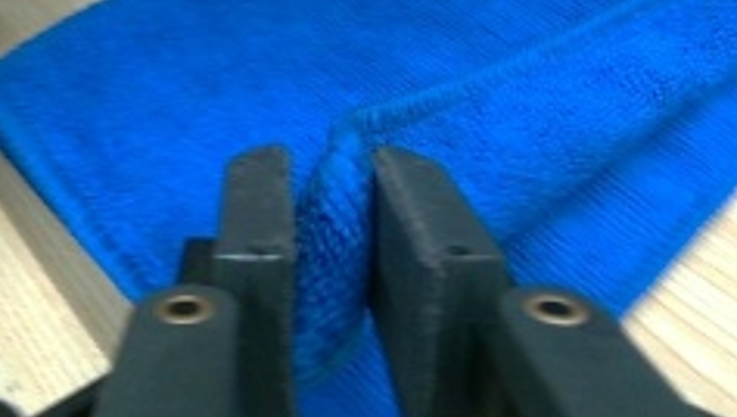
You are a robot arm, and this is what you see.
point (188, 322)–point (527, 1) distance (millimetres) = 162
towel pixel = (480, 20)
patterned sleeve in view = 0
